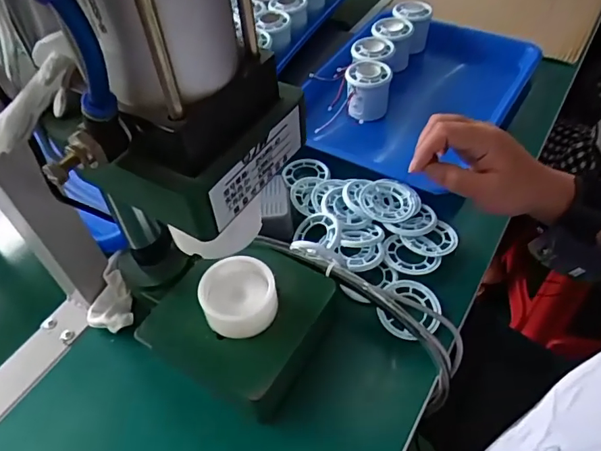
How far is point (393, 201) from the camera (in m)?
0.501
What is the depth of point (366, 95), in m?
0.585
